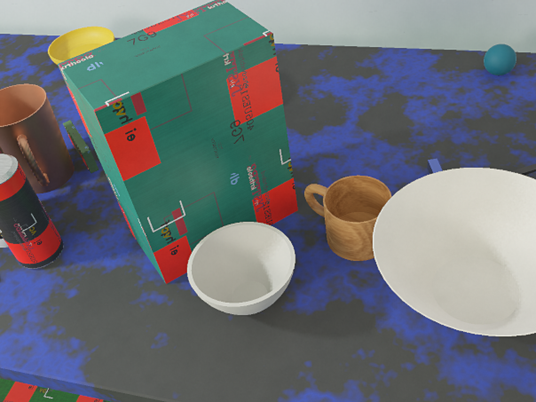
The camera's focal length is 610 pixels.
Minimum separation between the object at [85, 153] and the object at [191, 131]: 136 mm
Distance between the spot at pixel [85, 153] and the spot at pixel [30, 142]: 73 mm
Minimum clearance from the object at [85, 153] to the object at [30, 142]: 11 mm
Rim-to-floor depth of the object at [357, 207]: 55 mm
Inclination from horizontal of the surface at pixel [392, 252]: 51°
